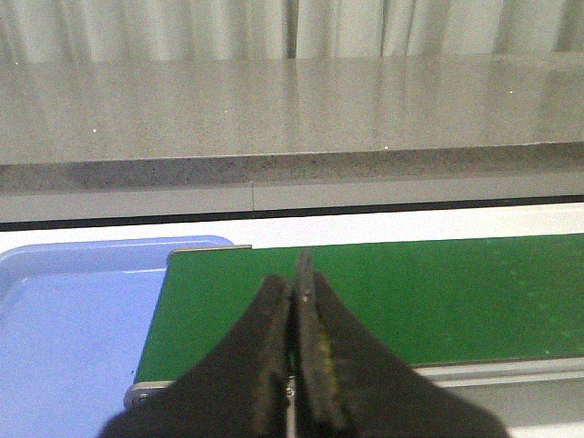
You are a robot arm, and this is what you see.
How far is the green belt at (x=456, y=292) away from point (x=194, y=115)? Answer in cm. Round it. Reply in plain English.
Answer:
I'd say 50 cm.
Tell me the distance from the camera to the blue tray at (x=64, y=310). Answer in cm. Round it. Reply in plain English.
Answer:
45 cm from the camera.
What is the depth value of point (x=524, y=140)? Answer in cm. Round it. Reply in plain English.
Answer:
It's roughly 62 cm from the lens.
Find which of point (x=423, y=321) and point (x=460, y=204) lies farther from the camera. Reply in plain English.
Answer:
Point (x=460, y=204) is the more distant one.
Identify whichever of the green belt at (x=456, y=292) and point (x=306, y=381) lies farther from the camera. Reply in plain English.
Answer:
The green belt at (x=456, y=292) is further away.
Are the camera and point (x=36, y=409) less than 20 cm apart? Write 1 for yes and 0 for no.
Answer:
0
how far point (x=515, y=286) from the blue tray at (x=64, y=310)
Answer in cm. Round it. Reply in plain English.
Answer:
42 cm or so.
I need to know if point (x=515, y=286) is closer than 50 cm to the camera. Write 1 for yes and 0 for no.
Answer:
1
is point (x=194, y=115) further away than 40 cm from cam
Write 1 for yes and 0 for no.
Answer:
1
